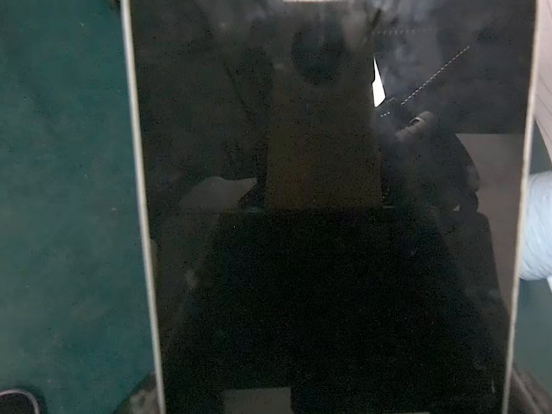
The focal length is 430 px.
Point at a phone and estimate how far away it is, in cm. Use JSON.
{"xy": [333, 46], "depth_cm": 8.1}
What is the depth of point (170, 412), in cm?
8.6
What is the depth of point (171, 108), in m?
0.08
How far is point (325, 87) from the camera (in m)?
0.08
